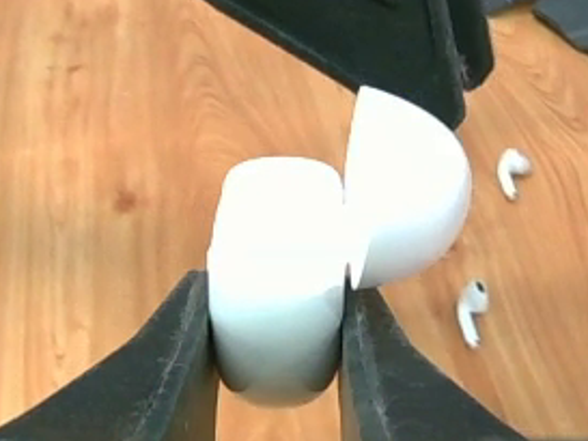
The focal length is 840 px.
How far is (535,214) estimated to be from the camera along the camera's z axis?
446mm

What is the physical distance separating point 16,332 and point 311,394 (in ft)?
1.004

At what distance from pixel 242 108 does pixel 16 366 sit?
20.6 centimetres

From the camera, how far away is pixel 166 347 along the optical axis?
109 mm

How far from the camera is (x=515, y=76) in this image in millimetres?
526

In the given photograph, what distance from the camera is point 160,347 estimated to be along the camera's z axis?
0.109 meters

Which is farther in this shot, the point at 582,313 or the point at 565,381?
the point at 582,313

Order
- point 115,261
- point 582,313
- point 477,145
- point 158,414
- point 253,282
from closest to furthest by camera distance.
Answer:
point 158,414
point 253,282
point 582,313
point 115,261
point 477,145

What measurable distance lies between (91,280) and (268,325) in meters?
0.321

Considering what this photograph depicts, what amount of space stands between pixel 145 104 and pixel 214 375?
1.345 ft

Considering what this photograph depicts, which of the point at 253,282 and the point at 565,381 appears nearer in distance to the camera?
the point at 253,282

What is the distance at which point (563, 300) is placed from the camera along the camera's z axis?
0.407m

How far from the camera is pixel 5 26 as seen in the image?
57.9cm

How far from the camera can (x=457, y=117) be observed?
21.0 centimetres

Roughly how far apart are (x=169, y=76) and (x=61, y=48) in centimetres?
8.2

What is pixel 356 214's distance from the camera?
4.74 inches

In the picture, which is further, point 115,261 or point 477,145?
point 477,145

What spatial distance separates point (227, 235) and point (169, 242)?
0.323 m

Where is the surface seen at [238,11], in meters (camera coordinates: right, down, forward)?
(-0.013, -0.050, 0.201)

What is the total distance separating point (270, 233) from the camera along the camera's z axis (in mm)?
120

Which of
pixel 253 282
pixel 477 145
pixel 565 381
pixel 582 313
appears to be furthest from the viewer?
pixel 477 145

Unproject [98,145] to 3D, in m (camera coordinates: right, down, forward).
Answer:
(-0.115, -0.045, 0.494)

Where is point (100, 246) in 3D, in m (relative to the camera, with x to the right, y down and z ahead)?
(-0.100, 0.013, 0.440)
